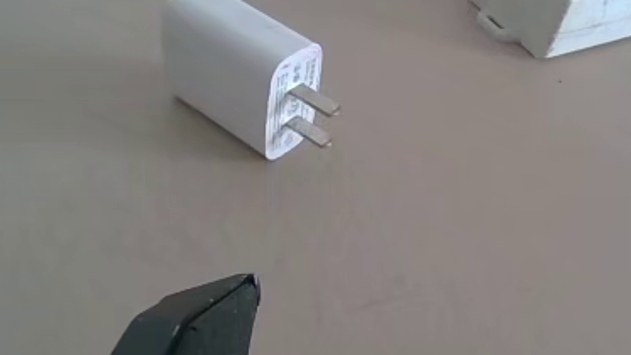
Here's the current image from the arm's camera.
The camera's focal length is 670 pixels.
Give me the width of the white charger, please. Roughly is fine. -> 5 cm
